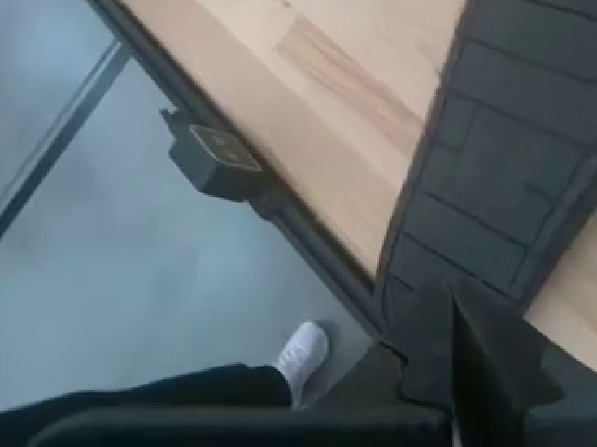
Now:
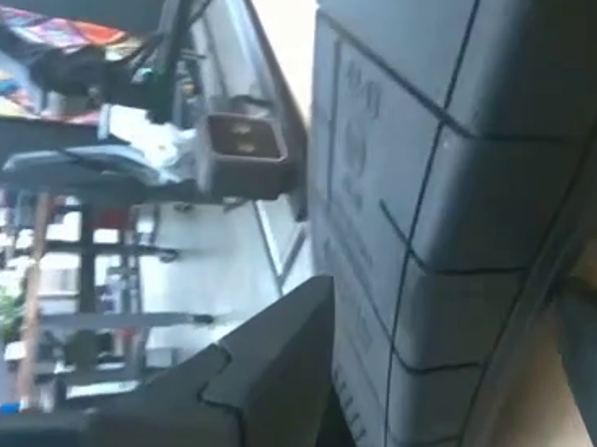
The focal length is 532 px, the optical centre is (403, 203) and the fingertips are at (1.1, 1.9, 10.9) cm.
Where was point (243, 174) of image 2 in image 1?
[234, 178]
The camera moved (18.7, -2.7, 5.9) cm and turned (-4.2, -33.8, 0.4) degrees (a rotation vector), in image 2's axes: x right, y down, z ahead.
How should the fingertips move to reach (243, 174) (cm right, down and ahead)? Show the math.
Match in image 1: (234, 178)
Lens distortion: small
Corrected for the turn = (234, 178) rotated by (4.2, 33.8, -0.4) degrees = (557, 138)
Disparity in x = 557 - 243 = 314 px
Pixels from centre = 557 - 403 = 154 px
Depth = (focal length * move right - pixels from centre * move ahead) / disparity = (532 * 18.7 - 154 * 5.9) / 314 = (9948.4 - 908.6) / 314 = 9039.8 / 314 = 28.8 cm
Right of the camera = (x - centre x) * depth / focal length = (243 - 403) * 28.8 / 532 = -8.7 cm
Down from the camera = (y - centre y) * depth / focal length = (174 - 203) * 28.8 / 532 = -1.6 cm
From the fingertips = (right, down, depth) - fingertips = (-8.7, -1.6, 28.8) - (1.1, 1.9, 10.9) = (-9.8, -3.5, 17.9) cm
Between the fingers? no
